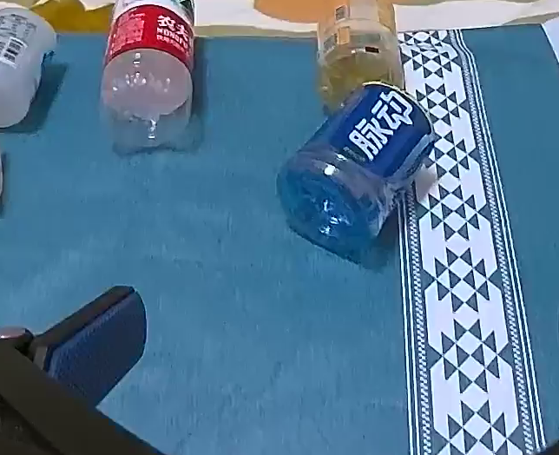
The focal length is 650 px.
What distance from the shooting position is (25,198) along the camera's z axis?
0.411 meters

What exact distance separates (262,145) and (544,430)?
256 millimetres

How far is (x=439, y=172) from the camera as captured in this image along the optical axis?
41.9 cm

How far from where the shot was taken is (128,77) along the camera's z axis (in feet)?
1.313

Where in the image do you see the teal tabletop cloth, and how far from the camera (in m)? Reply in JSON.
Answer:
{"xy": [208, 284], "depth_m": 0.374}

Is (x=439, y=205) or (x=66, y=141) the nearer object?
(x=439, y=205)

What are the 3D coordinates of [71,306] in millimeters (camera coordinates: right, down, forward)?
(-122, 48, 365)

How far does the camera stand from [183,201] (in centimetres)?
40.9

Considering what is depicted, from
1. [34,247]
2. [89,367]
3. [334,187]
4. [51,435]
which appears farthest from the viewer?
[34,247]

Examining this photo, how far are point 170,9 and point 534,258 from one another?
0.298m

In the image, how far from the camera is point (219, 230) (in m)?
0.397

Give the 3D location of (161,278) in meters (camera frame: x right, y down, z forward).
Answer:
(-0.070, 0.030, 0.377)

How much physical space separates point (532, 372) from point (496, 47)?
0.290 m

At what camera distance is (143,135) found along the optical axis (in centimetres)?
42.6

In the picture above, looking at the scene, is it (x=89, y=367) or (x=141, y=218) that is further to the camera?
(x=141, y=218)

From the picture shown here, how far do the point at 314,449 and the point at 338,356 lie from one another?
5.5 centimetres

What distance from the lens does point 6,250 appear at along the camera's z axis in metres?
0.387

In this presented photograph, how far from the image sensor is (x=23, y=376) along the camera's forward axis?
3.20 inches
